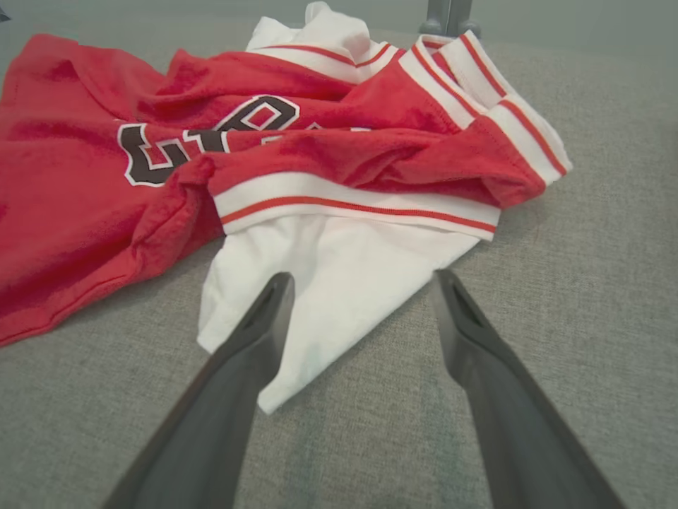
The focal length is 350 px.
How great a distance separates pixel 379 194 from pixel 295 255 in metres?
0.06

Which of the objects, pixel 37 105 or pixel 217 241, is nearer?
pixel 217 241

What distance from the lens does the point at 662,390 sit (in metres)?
0.14

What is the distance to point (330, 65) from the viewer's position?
0.21 meters

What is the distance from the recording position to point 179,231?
0.539ft

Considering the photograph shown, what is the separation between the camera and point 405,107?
19.0cm

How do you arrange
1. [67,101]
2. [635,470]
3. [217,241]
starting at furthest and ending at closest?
[67,101], [217,241], [635,470]

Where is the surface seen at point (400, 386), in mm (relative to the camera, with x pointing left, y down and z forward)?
(-27, 57, 150)

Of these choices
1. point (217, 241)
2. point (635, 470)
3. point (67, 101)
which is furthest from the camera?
point (67, 101)

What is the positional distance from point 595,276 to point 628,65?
225 millimetres

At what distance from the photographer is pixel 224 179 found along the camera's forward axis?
148 mm

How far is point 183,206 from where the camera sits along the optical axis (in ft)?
0.53

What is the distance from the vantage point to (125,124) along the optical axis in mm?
213

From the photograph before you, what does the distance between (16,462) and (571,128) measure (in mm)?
355

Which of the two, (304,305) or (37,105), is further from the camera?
(37,105)

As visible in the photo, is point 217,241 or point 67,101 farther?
point 67,101

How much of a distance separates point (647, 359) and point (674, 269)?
55 mm

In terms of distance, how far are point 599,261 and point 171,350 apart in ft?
0.70

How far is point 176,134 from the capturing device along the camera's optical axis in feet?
0.65

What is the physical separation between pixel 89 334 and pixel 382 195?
16.3 cm

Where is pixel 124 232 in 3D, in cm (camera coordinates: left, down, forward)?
(10.5, -1.1, 17.1)

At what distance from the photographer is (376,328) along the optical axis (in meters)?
0.16

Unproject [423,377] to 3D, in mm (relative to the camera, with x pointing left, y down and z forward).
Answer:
(-37, 54, 151)
